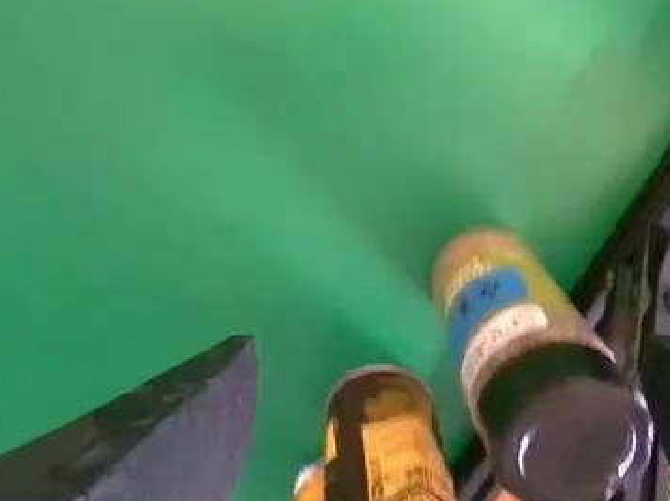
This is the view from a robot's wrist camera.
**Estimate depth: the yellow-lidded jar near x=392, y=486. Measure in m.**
0.214

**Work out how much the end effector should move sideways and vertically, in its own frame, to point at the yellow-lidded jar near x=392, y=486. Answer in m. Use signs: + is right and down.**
-0.016, 0.096

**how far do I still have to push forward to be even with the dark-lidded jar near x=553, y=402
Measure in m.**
0.048

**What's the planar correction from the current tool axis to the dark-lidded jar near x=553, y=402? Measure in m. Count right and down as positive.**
0.030, 0.042

